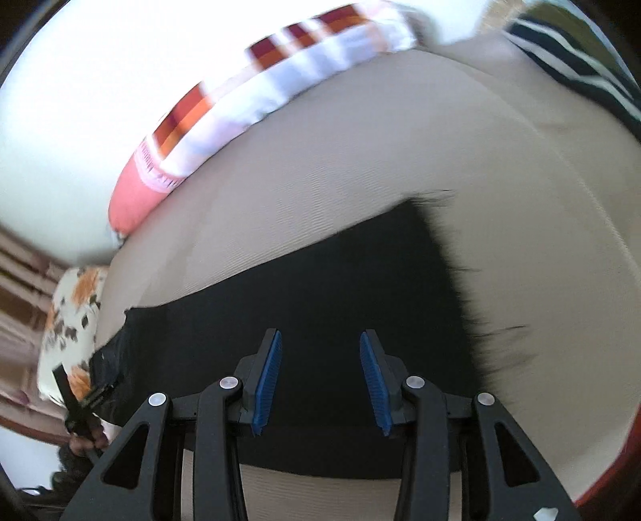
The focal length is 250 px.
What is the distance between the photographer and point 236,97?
34.4cm

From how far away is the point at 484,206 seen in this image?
0.528 feet

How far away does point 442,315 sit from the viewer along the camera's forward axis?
5.92 inches

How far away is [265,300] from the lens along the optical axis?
0.23 m

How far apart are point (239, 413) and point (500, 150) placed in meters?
0.27

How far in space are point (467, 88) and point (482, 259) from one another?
242 millimetres

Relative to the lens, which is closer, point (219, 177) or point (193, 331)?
point (193, 331)

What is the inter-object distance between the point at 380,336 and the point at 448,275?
0.216 ft

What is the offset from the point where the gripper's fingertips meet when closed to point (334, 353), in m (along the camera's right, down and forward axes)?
(0.010, 0.024, 0.048)

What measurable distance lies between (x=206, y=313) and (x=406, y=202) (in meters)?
0.25

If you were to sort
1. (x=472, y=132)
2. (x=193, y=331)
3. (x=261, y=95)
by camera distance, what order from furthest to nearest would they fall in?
(x=261, y=95)
(x=193, y=331)
(x=472, y=132)

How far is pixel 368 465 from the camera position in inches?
5.23

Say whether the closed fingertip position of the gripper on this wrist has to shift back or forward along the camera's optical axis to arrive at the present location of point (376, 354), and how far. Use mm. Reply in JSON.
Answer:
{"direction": "back", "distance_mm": 35}

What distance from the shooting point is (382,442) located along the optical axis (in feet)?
0.45

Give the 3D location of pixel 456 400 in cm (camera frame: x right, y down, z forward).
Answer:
(4.8, 4.5, 6.9)

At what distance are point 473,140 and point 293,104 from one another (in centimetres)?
33.7

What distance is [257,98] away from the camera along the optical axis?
1.175 ft

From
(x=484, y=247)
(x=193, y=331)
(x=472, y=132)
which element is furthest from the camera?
(x=193, y=331)

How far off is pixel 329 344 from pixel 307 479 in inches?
4.73

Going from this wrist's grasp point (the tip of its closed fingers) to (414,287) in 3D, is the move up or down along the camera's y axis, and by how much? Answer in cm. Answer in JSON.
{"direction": "up", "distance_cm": 2.6}

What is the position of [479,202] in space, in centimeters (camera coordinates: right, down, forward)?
(13.0, -5.8, 16.4)

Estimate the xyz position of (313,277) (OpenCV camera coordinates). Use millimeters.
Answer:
(-6, 4, 211)

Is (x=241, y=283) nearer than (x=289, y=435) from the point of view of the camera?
No

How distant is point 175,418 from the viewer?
61 millimetres

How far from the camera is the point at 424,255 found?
0.559 feet

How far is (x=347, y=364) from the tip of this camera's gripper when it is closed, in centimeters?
5.4

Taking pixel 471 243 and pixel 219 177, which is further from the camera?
pixel 219 177
